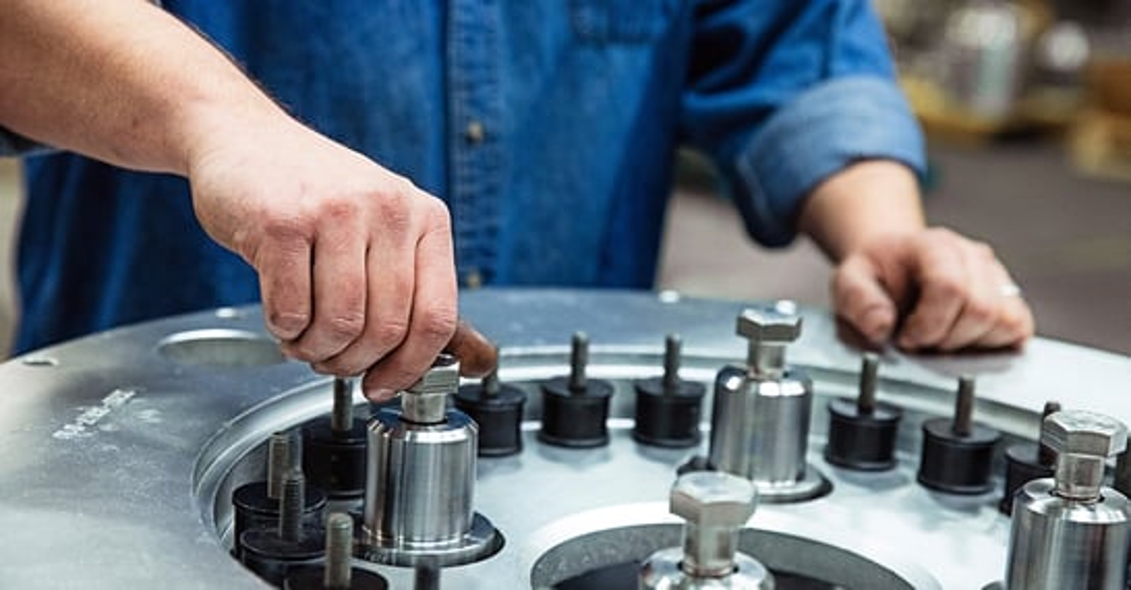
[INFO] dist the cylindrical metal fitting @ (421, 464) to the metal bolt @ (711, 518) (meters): 0.18
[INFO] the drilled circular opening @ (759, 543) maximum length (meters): 0.24
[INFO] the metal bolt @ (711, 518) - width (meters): 0.04
